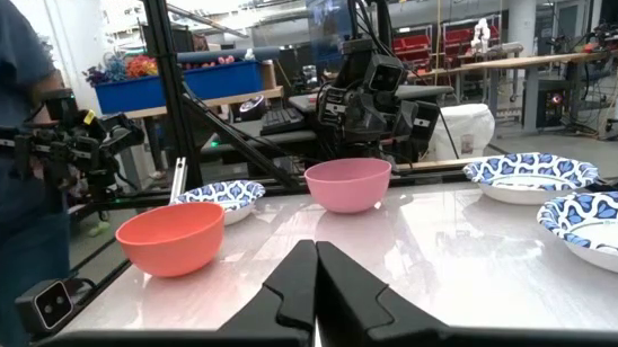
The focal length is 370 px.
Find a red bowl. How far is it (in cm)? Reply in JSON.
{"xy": [167, 256], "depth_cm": 47.7}
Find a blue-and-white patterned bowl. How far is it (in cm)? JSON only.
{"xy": [237, 193], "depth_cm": 73.8}
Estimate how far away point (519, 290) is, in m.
0.379
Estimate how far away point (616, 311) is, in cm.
33.0
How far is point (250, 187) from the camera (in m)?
0.729
